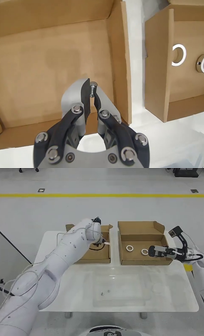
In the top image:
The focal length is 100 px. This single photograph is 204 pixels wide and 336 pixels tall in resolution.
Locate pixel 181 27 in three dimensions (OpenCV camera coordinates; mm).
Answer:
(186, -131, 244)

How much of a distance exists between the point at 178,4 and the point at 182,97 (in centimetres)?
23.5

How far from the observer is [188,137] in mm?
356

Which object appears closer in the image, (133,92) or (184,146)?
(133,92)

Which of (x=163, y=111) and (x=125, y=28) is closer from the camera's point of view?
(x=125, y=28)

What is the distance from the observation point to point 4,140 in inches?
7.06

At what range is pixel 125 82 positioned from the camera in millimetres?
181

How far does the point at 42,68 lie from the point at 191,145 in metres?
0.564

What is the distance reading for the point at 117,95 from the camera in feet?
0.750

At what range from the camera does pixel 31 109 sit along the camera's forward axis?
8.39 inches

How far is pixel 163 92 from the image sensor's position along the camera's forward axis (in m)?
0.203

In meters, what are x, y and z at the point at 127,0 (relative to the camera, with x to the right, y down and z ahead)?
(0.053, -0.169, 0.207)

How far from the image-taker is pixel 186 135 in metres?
0.349

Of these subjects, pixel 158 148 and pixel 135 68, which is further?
pixel 158 148

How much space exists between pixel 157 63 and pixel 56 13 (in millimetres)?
205

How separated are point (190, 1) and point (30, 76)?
0.329 m

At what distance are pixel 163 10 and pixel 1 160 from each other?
0.522 m

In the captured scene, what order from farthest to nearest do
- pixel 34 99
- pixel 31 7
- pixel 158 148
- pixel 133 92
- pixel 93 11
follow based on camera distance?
1. pixel 158 148
2. pixel 133 92
3. pixel 34 99
4. pixel 93 11
5. pixel 31 7

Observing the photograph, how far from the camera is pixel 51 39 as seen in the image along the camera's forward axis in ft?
0.627

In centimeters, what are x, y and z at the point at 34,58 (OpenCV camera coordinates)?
(-13.8, -5.3, 19.2)

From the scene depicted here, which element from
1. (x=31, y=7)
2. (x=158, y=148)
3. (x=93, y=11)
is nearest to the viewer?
(x=31, y=7)

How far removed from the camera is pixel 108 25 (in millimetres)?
206

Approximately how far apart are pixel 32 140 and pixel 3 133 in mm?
93
